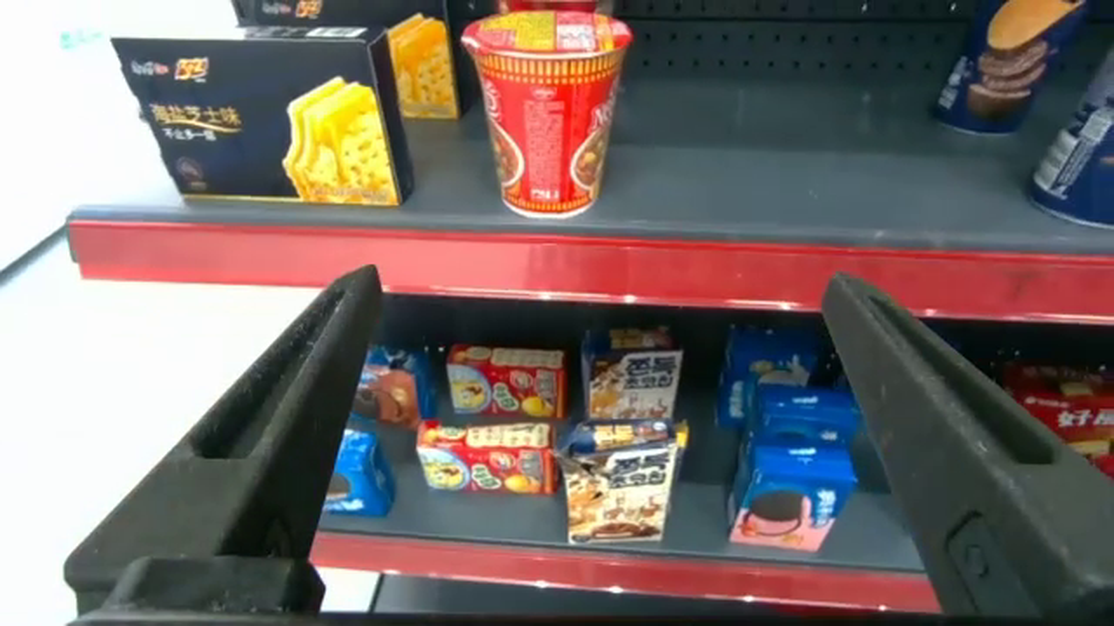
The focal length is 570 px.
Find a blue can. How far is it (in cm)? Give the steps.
Pixel: (1022, 28)
Endpoints: (965, 40), (1046, 75)
Apparent size = √((1046 - 965)² + (75 - 40)²) = 88 px
Actual size ≈ 6.2 cm
Distance = focal length · actual size / apparent size = 570 · 6.2 / 88 = 40.2 cm
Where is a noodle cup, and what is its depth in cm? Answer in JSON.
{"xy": [547, 53], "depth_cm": 27.8}
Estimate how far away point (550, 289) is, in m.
0.345
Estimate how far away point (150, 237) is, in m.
0.350
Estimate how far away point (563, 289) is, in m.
0.344
